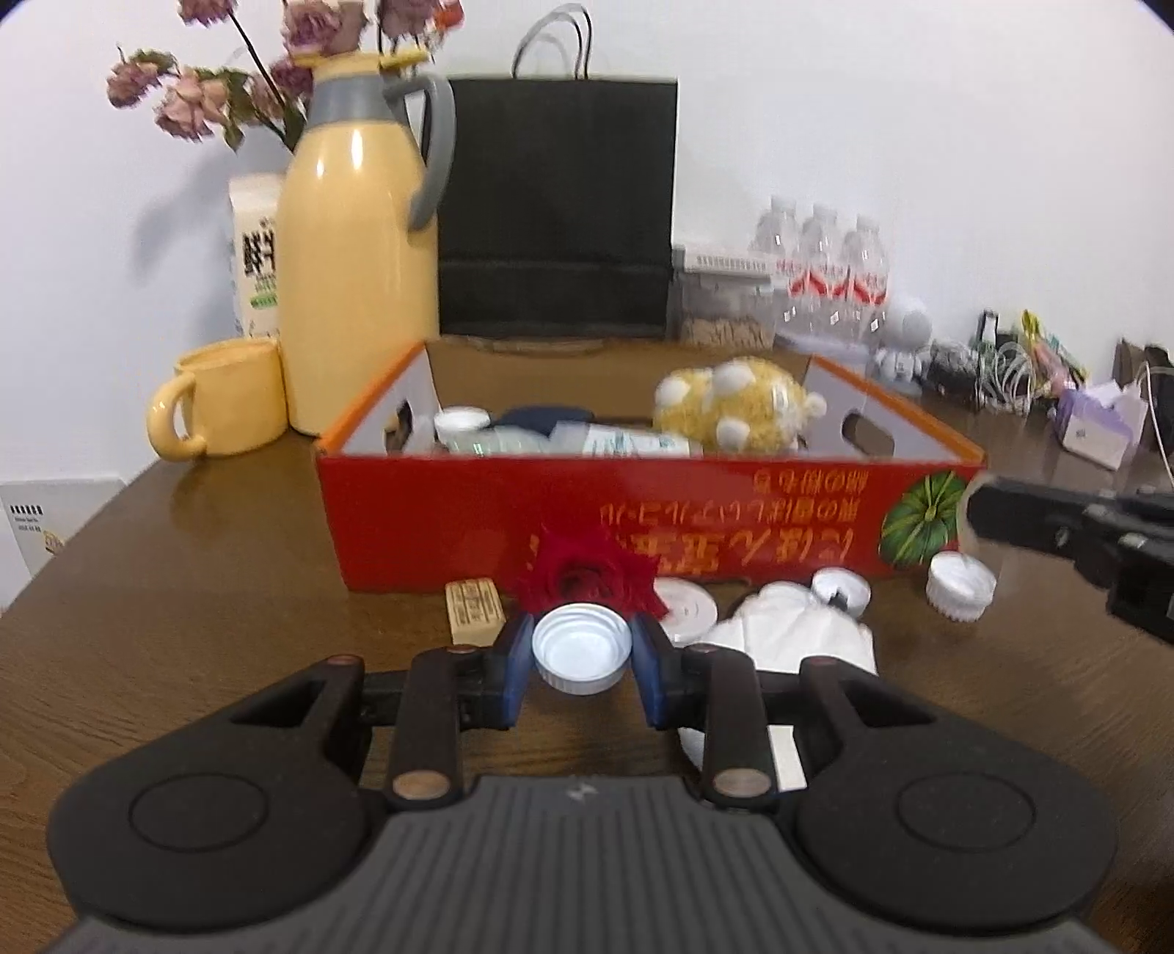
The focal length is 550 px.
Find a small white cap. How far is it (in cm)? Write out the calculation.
Pixel: (580, 641)
Edge pixels: (582, 603), (582, 695)
Span in the image = 695 − 603 = 92 px
Real span ≈ 2.3 cm
Depth = focal length × real span ÷ span in the image = 550 × 2.3 ÷ 92 = 13.8 cm
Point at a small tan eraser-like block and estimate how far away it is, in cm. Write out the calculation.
Pixel: (475, 607)
Edge pixels: (449, 617), (502, 608)
Span in the image = √((502 − 449)² + (617 − 608)²) = 54 px
Real span ≈ 2.2 cm
Depth = focal length × real span ÷ span in the image = 550 × 2.2 ÷ 54 = 22.4 cm
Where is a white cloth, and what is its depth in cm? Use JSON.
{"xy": [780, 627], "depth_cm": 19.9}
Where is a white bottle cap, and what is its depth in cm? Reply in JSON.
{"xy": [690, 617], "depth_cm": 22.0}
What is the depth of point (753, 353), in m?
0.428
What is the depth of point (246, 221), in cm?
38.8
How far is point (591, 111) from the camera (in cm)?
44.6
